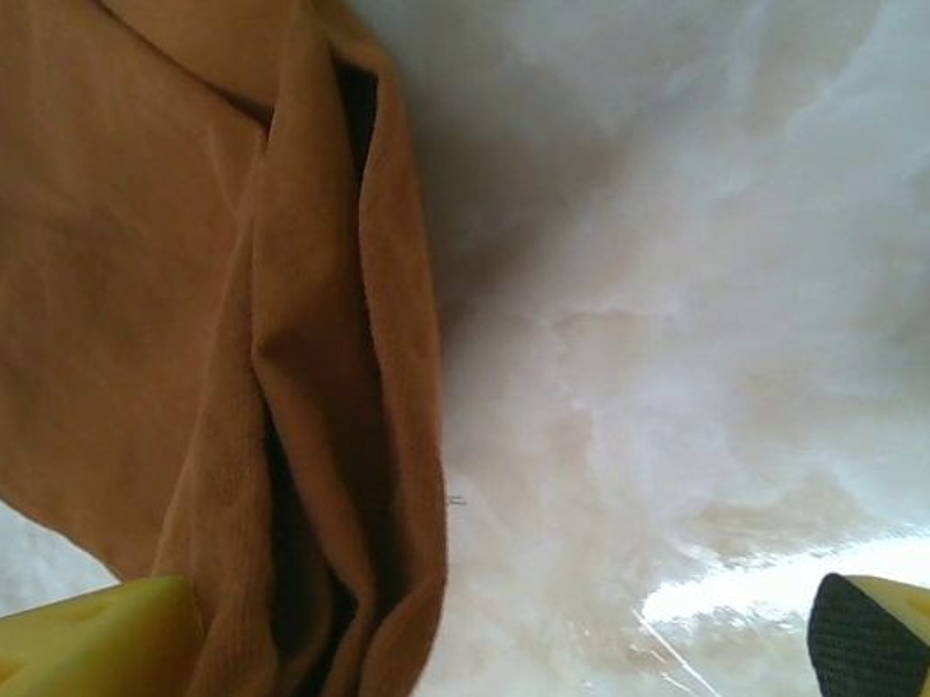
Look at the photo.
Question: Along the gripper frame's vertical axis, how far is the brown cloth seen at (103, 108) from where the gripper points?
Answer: Go 4.6 cm up.

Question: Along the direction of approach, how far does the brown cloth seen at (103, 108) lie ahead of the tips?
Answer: Something like 15.9 cm.

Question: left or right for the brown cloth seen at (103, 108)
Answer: Easy: left.

